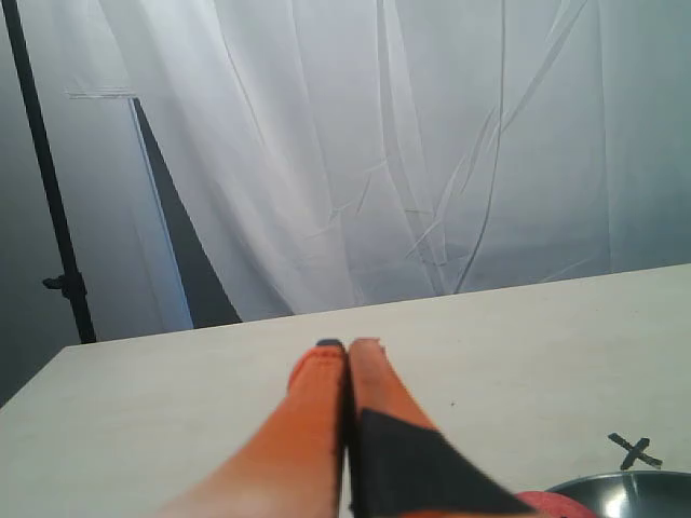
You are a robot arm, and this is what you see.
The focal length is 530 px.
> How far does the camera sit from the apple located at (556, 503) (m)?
about 0.336 meters
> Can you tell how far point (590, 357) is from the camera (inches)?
about 20.3 inches
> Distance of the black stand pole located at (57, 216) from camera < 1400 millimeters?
yes
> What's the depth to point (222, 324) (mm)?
about 1074 millimeters
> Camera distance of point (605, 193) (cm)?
about 79.6 centimeters
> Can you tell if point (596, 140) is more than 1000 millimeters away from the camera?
no
